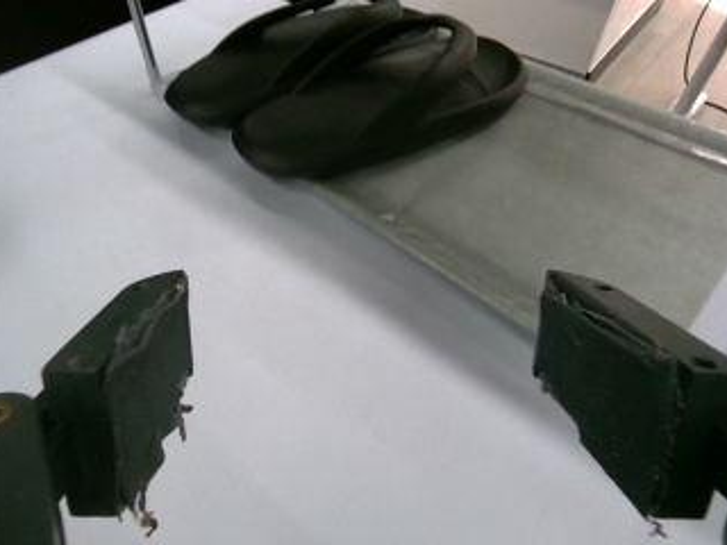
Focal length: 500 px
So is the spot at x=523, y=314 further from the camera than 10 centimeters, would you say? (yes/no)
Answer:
Yes.
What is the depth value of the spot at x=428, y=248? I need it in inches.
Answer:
12.7 inches.
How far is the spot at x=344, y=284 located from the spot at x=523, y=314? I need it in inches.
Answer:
4.2 inches.
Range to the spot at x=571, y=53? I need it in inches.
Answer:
63.4 inches.
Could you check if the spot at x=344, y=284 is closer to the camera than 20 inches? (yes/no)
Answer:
Yes.
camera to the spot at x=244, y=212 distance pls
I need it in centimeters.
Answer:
34.9 centimeters.
